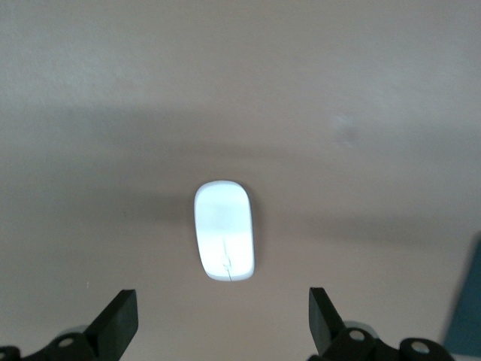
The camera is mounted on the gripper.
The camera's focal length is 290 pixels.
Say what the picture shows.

A white computer mouse lies on a plain greyish-beige surface, with two dark gripper fingers at the bottom and part of a dark teal object at the right edge.

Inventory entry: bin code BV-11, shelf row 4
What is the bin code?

BV-11

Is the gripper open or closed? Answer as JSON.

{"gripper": "open"}

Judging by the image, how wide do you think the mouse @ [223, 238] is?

62 millimeters

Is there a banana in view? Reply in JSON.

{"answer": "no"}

